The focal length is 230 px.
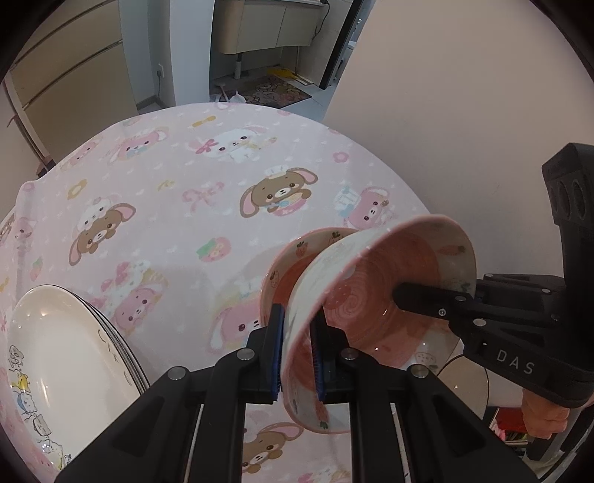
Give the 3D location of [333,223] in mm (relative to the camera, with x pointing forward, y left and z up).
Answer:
(236, -39, 29)

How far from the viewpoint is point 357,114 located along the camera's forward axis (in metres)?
0.395

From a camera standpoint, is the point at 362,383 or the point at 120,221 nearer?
the point at 362,383

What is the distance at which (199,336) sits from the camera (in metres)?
0.167

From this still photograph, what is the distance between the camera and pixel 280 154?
259mm

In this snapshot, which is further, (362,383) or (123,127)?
(123,127)

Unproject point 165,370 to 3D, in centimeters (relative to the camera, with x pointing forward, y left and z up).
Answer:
(14.7, 10.9, -9.9)

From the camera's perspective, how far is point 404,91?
0.291 metres

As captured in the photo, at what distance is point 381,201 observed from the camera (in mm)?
267

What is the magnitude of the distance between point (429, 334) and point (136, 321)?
0.761 feet

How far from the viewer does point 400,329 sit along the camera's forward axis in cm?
14.0

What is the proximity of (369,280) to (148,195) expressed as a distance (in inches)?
8.96

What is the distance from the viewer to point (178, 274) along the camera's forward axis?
0.595 feet

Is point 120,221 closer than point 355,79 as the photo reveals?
Yes

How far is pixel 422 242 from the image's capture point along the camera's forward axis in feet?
0.388

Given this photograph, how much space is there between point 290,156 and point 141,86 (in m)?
1.645

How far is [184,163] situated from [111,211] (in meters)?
0.101

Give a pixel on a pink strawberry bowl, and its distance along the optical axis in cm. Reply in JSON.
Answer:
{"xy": [374, 281], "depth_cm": 14.2}

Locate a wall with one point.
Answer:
(464, 92)

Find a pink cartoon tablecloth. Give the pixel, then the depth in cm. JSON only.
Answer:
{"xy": [193, 185], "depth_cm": 21.7}
